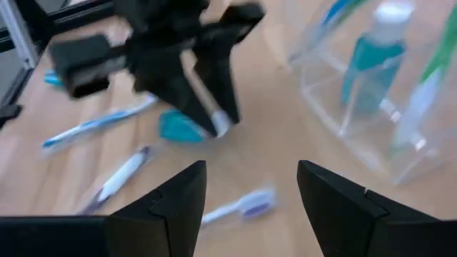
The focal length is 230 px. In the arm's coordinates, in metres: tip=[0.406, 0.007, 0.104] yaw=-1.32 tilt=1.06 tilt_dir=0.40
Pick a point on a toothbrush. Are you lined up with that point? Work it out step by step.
Toothbrush: at (255, 203)
Spot straight below the gripper: (275, 228)
Error right in the image ≈ -0.013 m
Error up in the image ≈ 0.019 m
Image right, in the arm's axes = (cos(yaw), sin(yaw)) = (cos(-1.32), sin(-1.32)) = (0.248, -0.969)
Image up, in the arm's axes = (-sin(yaw), cos(yaw)) = (0.969, 0.248)
Move = error right × image right + error up × image up = -0.013 × (0.248, -0.969) + 0.019 × (0.969, 0.248) = (0.015, 0.017) m
Target = tip + move = (0.406, 0.007) + (0.015, 0.017) = (0.421, 0.024) m
Length of the move = √(0.015² + 0.017²) = 0.023 m
Lined up (within 0.02 m)? 0.023 ≥ 0.02, so no
